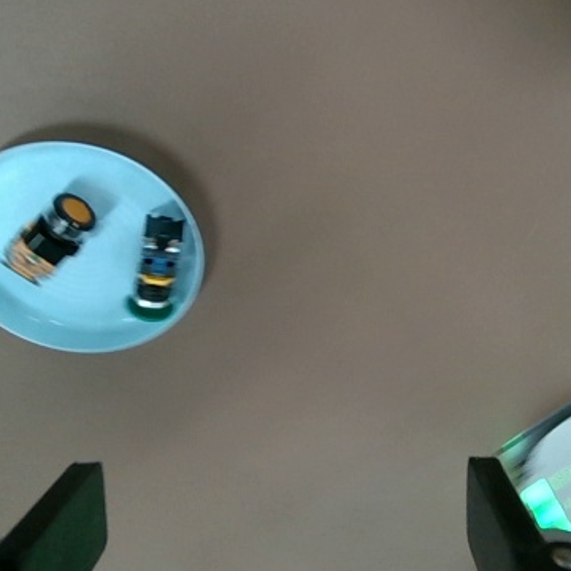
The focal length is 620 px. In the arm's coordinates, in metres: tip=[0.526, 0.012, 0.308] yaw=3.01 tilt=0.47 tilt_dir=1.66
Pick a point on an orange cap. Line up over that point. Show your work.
Orange cap: pixel (75, 211)
Where the gripper would land: (261, 94)
Offset right in the image ~ -0.140 m
Offset up in the image ~ -0.070 m
Image right, in the arm's axes = (cos(yaw), sin(yaw)) = (cos(3.01), sin(3.01)) = (-0.991, 0.131)
Image up, in the arm's axes = (-sin(yaw), cos(yaw)) = (-0.131, -0.991)
Move = offset right * image right + offset up * image up = -0.140 * (-0.991, 0.131) + (-0.070) * (-0.131, -0.991) = (0.148, 0.051) m
Target = tip + move = (0.526, 0.012) + (0.148, 0.051) = (0.674, 0.063) m
Distance to move = sqrt(0.148**2 + 0.051**2) = 0.157 m
Lined up to begin with (within 0.02 m)? 0.157 >= 0.02, so no
